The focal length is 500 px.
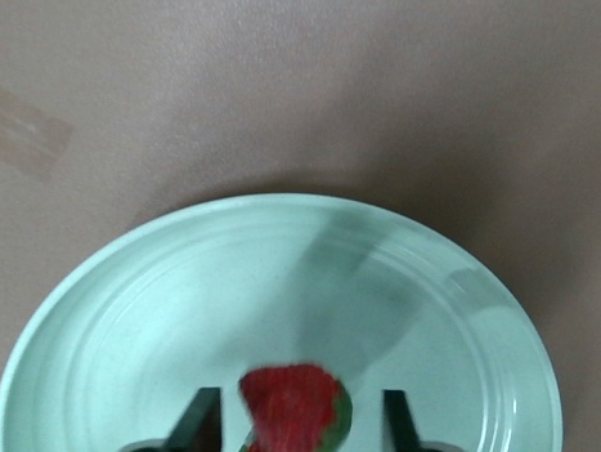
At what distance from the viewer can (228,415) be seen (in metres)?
0.193

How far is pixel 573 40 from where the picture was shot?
161 mm

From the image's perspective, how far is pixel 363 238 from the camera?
0.165 m

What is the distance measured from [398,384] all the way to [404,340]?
0.062 feet

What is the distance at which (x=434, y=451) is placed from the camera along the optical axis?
0.376ft

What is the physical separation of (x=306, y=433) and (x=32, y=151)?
133 mm

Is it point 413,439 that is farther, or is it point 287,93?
point 287,93

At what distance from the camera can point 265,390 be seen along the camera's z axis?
16.9 centimetres

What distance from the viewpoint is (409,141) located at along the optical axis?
17.0 cm

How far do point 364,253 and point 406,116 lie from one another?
4.9 centimetres

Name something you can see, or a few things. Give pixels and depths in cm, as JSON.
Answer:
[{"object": "pale mint-green plate", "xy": [110, 323], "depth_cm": 17.9}]

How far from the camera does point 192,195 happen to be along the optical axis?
0.584ft

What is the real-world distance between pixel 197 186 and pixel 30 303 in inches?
3.06

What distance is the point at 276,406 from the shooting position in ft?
0.543

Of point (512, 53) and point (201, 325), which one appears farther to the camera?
point (201, 325)

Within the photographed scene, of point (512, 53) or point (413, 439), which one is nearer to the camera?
point (413, 439)

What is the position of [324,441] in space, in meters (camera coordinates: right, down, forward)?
(0.008, 0.073, 0.168)

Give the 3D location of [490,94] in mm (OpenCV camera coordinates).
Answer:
(65, -45, 166)
